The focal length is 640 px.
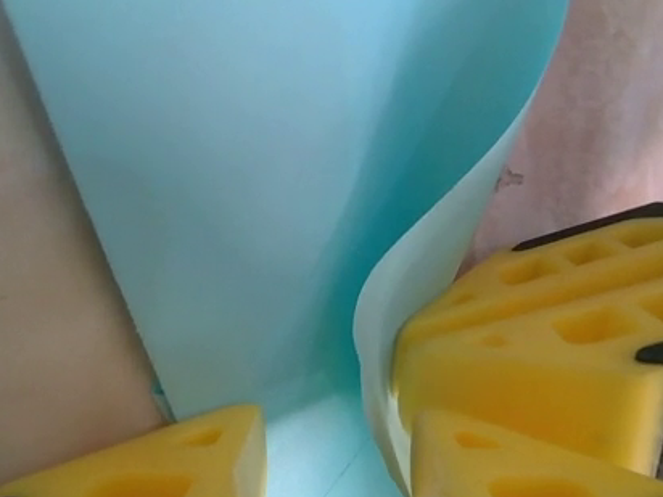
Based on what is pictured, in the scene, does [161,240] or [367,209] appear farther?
[367,209]

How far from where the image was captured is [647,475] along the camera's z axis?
7.4 centimetres

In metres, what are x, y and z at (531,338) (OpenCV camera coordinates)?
(0.028, 0.012, 0.089)

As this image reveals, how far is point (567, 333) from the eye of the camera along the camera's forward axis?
91 mm

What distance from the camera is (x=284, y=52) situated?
0.279 feet

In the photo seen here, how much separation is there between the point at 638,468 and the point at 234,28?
0.07 metres

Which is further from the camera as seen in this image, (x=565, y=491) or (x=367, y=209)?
(x=367, y=209)

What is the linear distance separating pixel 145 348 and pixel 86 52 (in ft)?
0.12

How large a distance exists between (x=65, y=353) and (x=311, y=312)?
0.04 meters

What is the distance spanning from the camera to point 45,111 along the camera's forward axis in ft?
0.22

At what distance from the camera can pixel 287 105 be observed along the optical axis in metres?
0.09

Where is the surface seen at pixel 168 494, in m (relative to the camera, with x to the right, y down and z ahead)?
(-0.018, 0.028, 0.073)

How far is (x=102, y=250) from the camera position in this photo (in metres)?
0.08

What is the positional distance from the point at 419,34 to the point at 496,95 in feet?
0.06

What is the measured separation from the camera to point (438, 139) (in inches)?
4.33

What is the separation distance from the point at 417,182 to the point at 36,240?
0.06 m

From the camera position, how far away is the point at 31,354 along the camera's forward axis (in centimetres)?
7.3

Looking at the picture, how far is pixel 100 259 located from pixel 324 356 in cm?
4.3

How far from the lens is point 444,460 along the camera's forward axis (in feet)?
0.24

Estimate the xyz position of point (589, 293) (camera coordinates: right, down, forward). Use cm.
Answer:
(4.2, 0.7, 10.3)

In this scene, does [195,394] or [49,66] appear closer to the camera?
[49,66]
